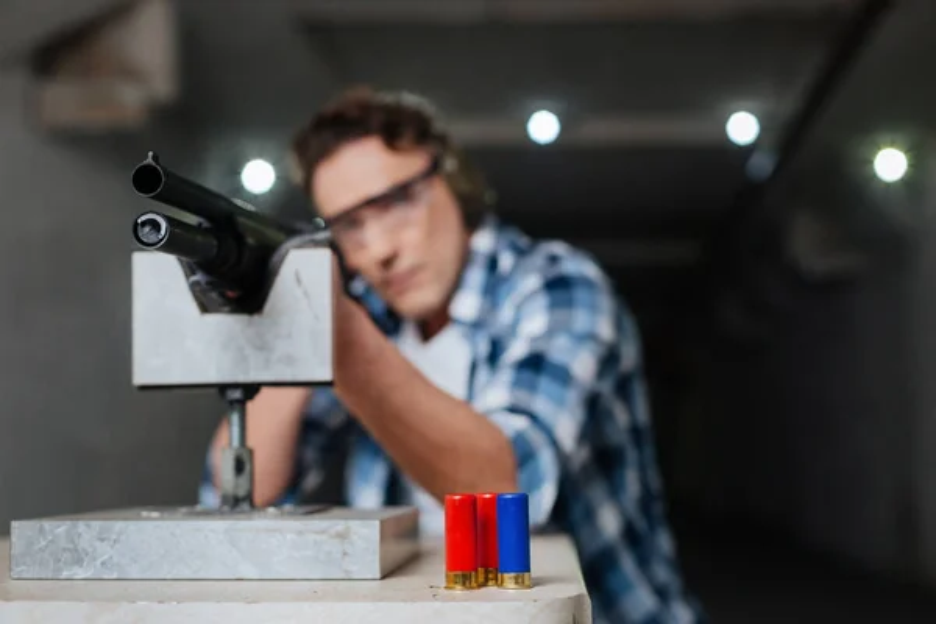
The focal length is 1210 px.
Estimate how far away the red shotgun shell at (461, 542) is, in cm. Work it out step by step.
Edge pixels: (461, 493), (461, 590)
True span ≈ 6.0 cm
Apparent span = 590 - 493 = 97 px
Depth = focal length × true span / apparent span = 1210 × 6.0 / 97 = 74.8 cm
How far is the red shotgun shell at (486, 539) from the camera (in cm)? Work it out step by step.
Edge pixels: (486, 493), (487, 585)
True span ≈ 5.8 cm
Apparent span = √((487 - 486)² + (585 - 493)²) = 92 px
Depth = focal length × true span / apparent span = 1210 × 5.8 / 92 = 76.3 cm
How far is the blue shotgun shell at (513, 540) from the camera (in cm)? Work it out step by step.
Edge pixels: (512, 492), (514, 588)
True span ≈ 6.0 cm
Apparent span = √((514 - 512)² + (588 - 492)²) = 96 px
Depth = focal length × true span / apparent span = 1210 × 6.0 / 96 = 75.6 cm
